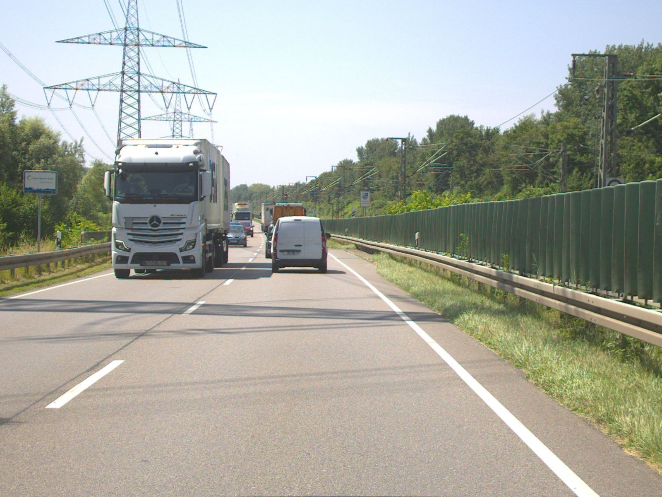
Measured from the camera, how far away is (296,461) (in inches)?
360

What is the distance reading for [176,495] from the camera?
7.90m

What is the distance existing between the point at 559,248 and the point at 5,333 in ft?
26.1

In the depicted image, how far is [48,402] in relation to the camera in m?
12.0

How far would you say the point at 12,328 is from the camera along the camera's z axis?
20.5m

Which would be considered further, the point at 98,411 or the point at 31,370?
the point at 31,370

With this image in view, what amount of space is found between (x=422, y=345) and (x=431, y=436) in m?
7.57

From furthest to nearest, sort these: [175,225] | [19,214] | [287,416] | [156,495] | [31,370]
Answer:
[19,214]
[175,225]
[31,370]
[287,416]
[156,495]

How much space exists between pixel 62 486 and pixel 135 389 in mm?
4695

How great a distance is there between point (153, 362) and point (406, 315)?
905cm

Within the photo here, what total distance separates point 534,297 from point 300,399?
9.07 meters

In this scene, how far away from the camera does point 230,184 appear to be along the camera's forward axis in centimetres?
4736

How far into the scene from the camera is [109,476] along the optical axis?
28.0 ft

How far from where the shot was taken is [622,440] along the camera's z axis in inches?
401

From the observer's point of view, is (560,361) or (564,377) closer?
(564,377)

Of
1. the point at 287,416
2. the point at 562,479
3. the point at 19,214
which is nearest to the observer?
the point at 562,479

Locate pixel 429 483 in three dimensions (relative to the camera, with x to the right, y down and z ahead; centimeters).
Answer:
(59, 140, 849)

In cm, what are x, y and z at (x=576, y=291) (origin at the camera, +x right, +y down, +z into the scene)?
(295, 51, 1699)

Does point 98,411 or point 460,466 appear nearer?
point 460,466

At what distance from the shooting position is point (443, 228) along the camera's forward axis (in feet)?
135

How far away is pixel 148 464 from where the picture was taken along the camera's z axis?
889cm

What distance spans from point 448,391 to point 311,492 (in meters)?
5.20

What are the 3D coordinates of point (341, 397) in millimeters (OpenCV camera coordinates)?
(97, 1303, 12480)
